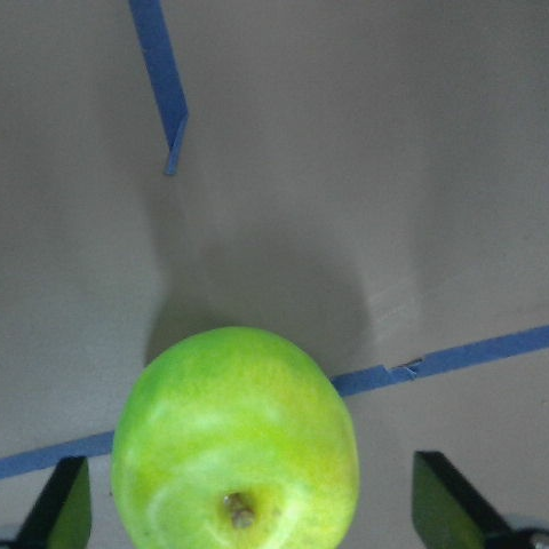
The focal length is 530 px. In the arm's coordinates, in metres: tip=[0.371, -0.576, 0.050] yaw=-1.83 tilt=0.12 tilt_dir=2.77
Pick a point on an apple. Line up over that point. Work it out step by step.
Apple: pixel (235, 446)
Spot straight below the gripper: (247, 466)
Offset right in the picture ≈ -0.003 m
Offset up in the picture ≈ 0.013 m
Picture right, in the arm's axes = (cos(yaw), sin(yaw)) = (cos(-1.83), sin(-1.83)) = (-0.256, -0.967)
Picture up, in the arm's axes = (-sin(yaw), cos(yaw)) = (0.967, -0.256)
Move = offset right · picture right + offset up · picture up = -0.003 · (-0.256, -0.967) + 0.013 · (0.967, -0.256) = (0.013, 0.000) m
Target = tip + move = (0.371, -0.576) + (0.013, 0.000) = (0.384, -0.576) m
Length of the move = √(0.013² + 0.000²) = 0.013 m
Lined up before the move (within 0.02 m)? 0.013 < 0.02, so yes
